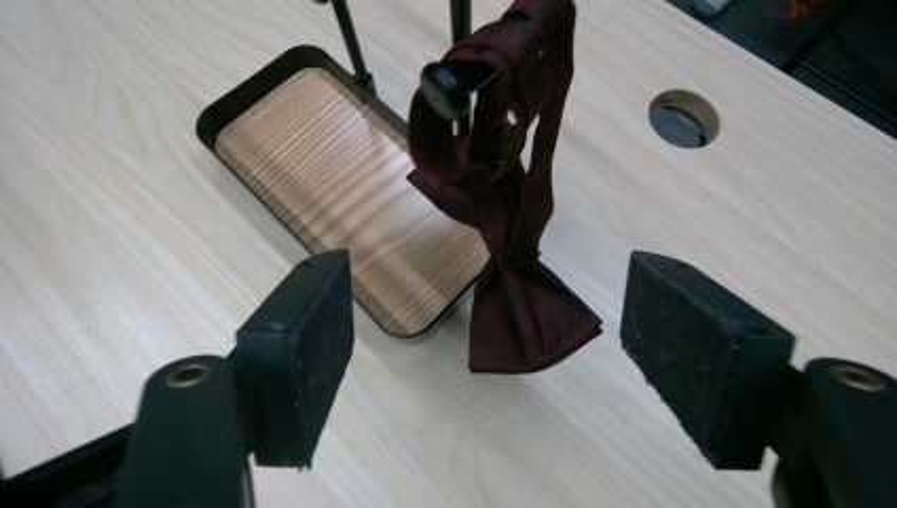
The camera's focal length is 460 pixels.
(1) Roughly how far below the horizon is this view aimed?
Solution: 70°.
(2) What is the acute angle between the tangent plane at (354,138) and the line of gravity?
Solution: 89°.
